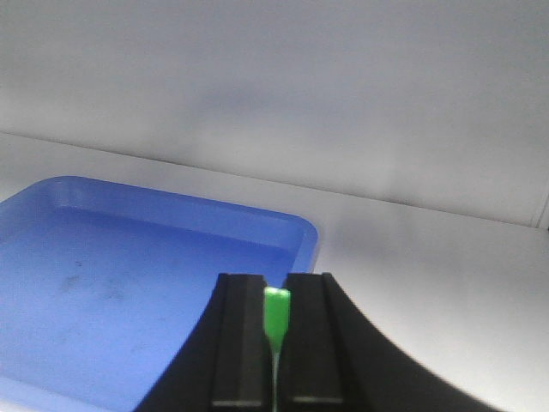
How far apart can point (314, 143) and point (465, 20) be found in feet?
0.71

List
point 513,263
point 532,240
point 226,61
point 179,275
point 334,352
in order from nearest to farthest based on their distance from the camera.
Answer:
point 334,352
point 179,275
point 513,263
point 532,240
point 226,61

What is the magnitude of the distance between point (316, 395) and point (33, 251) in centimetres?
42.1

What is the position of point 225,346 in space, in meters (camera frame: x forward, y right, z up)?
(0.081, -0.009, -0.029)

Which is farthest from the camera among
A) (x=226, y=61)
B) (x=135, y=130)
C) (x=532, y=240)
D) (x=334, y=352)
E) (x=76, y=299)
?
(x=135, y=130)

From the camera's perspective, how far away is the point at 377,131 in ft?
1.71

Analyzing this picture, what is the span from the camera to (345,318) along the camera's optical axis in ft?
0.30

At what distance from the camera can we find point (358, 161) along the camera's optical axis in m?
0.55

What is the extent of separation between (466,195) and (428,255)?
12.5cm

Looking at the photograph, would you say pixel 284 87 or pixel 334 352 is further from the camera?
pixel 284 87

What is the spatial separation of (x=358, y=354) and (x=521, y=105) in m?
0.48

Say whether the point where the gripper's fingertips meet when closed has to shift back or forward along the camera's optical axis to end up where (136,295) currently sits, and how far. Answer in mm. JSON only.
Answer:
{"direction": "forward", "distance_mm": 246}

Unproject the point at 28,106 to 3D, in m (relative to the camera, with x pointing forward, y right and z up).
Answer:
(0.667, -0.382, 0.133)

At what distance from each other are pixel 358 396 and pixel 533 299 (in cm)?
40.1

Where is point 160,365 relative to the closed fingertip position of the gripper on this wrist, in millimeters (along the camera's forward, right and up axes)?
(185, -81, -94)

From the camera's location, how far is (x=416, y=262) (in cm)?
43.4

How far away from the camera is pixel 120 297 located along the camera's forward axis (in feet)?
1.19

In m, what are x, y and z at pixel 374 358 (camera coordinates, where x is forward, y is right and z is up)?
(0.079, 0.019, -0.031)

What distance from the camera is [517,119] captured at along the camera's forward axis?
471mm

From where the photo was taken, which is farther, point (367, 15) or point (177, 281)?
point (367, 15)

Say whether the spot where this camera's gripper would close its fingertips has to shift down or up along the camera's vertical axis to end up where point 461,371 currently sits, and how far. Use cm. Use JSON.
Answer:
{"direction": "down", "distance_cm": 10.4}

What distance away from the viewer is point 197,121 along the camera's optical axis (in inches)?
23.29

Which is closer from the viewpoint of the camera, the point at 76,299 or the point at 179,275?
the point at 76,299

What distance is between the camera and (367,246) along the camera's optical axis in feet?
1.49

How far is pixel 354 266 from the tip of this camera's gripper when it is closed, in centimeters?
31.7

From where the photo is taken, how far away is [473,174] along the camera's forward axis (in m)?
0.51

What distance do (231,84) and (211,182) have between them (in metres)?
0.13
